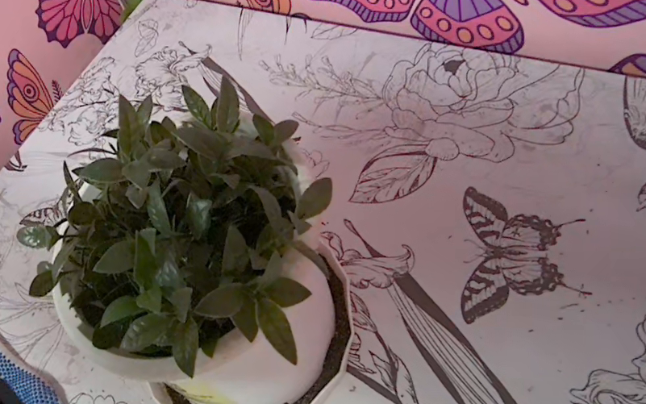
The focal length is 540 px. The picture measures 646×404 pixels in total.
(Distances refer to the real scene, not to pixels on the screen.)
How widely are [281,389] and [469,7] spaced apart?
0.335 m

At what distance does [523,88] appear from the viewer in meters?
0.491

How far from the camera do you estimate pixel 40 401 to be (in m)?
0.404

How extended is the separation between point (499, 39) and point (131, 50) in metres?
0.395

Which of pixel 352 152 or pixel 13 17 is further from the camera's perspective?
pixel 13 17

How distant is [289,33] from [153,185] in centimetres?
38.2

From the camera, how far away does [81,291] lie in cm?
28.8

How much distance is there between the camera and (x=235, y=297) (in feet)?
0.779

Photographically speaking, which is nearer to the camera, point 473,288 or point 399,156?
point 473,288

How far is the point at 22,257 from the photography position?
20.19 inches

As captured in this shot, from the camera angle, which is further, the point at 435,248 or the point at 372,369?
the point at 435,248

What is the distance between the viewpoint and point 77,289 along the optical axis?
290 mm

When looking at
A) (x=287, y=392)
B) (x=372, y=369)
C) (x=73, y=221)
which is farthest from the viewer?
(x=372, y=369)

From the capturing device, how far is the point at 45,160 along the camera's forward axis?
58.6 centimetres

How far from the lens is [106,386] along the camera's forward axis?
418 millimetres

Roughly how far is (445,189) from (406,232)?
0.141ft

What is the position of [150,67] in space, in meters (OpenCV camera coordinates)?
(-0.202, -0.152, 0.627)

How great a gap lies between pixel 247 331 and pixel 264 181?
0.251 ft

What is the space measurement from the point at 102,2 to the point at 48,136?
0.236 meters

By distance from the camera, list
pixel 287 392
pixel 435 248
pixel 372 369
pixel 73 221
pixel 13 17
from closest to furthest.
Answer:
pixel 73 221 → pixel 287 392 → pixel 372 369 → pixel 435 248 → pixel 13 17

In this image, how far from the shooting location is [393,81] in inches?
20.66

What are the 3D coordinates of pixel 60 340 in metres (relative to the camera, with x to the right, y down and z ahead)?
(-0.233, 0.119, 0.450)

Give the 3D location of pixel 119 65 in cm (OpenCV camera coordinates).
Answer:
(-24.9, -16.2, 64.6)
